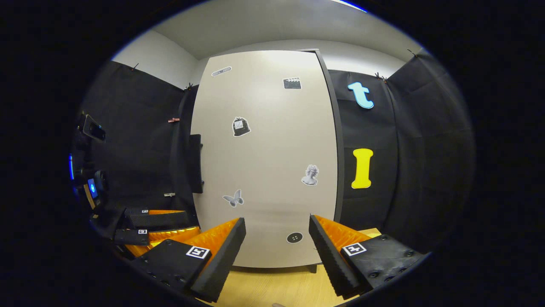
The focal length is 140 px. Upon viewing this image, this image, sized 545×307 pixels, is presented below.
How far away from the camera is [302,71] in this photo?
29.8 centimetres

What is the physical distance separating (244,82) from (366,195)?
0.946 metres

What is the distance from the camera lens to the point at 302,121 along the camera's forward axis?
0.979 feet

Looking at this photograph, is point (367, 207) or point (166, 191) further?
point (166, 191)

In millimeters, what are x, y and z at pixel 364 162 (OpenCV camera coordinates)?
(565, 40, 715)

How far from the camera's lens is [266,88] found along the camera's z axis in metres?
0.322

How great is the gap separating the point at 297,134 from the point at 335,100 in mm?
133

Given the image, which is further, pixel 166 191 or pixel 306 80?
pixel 166 191

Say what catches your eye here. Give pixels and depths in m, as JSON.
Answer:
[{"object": "door", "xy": [264, 162], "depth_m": 0.319}]

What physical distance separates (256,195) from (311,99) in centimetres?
29.3

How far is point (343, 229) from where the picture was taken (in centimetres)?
9.5

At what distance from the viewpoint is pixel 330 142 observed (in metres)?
0.279

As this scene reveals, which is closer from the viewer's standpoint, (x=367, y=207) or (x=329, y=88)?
(x=329, y=88)

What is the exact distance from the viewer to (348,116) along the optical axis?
0.740m

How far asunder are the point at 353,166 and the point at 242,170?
0.696 m

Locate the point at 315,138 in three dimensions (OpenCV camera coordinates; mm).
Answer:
(93, -46, 289)

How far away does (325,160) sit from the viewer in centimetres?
28.2

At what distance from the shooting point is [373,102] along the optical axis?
0.688 meters
